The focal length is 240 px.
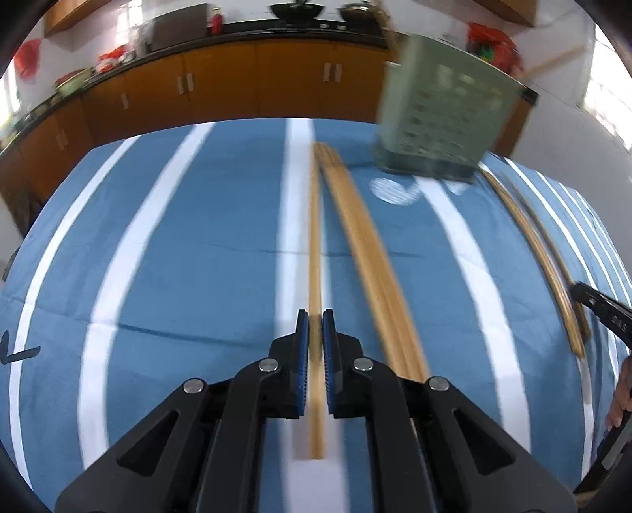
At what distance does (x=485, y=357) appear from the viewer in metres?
0.119

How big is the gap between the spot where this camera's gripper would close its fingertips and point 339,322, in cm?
1.4

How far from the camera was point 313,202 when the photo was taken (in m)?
0.187

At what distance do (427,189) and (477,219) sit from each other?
0.060m

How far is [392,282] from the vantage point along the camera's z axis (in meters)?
0.144

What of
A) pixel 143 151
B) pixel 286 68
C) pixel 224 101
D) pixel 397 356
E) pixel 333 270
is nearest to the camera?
pixel 397 356

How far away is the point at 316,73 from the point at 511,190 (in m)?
1.132

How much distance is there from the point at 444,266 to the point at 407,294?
4.3 centimetres

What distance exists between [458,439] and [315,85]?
135.8 cm

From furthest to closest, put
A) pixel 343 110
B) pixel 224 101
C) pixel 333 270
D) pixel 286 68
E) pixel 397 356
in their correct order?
pixel 343 110, pixel 224 101, pixel 286 68, pixel 333 270, pixel 397 356

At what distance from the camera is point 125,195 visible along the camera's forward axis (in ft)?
0.608

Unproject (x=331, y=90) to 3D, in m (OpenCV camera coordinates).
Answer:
(0.088, -0.867, 1.064)

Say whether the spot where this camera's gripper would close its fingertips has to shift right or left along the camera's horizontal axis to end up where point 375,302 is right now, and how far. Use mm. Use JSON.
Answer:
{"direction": "right", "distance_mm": 35}

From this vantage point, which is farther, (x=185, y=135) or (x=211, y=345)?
(x=185, y=135)

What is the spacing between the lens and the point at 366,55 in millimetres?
899

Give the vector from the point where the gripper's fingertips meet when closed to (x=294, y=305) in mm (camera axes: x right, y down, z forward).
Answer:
(-11, -7, 6)

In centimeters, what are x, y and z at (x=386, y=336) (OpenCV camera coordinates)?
(3.9, 4.4, 12.3)

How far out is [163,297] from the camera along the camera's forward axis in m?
0.129

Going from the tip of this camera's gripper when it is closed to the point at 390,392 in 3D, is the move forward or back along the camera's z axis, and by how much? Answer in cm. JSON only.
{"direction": "back", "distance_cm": 7.0}

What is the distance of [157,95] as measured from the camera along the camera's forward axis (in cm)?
88.4

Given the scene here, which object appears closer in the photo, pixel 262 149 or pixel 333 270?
pixel 333 270

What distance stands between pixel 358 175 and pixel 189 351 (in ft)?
0.657

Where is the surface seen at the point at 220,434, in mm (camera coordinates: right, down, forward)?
(-23, 43, 44)

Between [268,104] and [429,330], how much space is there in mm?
1318

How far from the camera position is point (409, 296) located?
0.144 meters

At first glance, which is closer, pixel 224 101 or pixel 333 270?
pixel 333 270

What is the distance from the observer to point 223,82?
940mm
